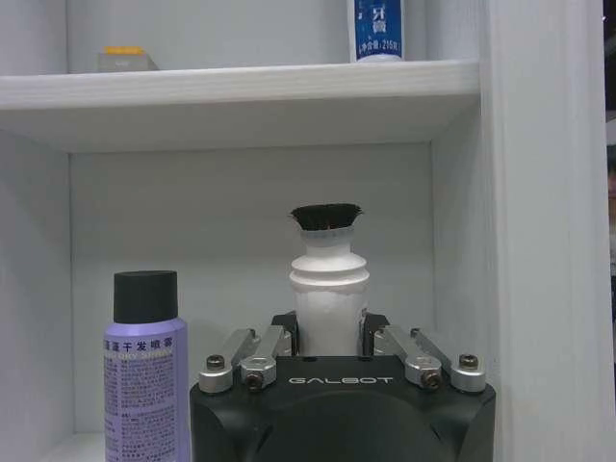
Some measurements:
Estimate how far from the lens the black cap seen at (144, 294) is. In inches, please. 8.0 in
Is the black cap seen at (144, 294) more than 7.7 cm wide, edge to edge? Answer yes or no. no
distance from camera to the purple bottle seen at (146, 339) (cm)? 20.0 cm
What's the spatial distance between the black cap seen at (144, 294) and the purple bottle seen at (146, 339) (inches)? 0.9 in
